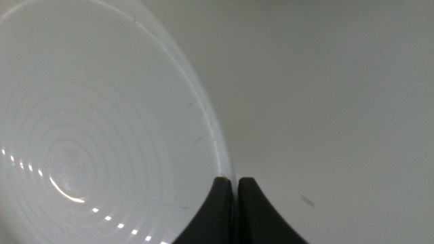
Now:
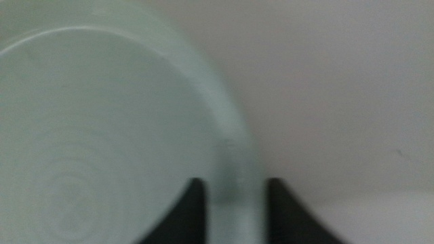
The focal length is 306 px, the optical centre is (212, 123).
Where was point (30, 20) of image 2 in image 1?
out of view
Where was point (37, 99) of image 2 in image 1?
out of view
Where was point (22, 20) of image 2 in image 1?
out of view
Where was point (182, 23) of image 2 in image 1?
out of view
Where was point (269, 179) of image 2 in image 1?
on the gripper
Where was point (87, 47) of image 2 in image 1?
out of view
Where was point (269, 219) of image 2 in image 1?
on the gripper
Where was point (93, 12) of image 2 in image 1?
out of view
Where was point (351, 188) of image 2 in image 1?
out of view
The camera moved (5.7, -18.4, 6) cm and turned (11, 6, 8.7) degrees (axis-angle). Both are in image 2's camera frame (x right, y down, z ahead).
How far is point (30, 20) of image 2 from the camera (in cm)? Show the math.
In image 1: out of view, so can't triangulate
Estimated depth: about 14.3 cm
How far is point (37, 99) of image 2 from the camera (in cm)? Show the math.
In image 1: out of view, so can't triangulate
Estimated depth: about 14.3 cm
